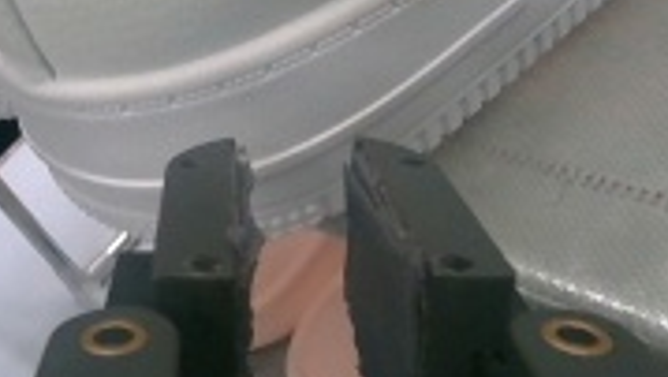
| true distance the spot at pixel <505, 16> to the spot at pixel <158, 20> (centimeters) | 5.7 |
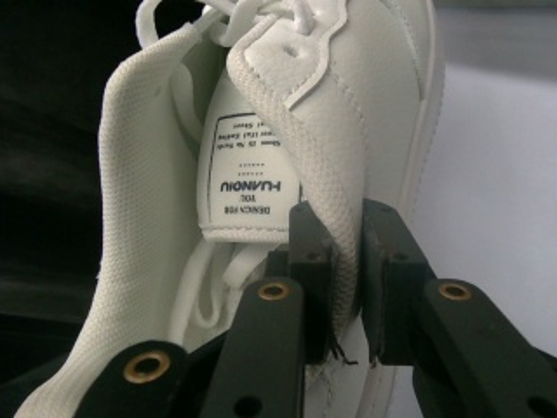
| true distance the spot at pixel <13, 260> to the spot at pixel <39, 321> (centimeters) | 23.2 |
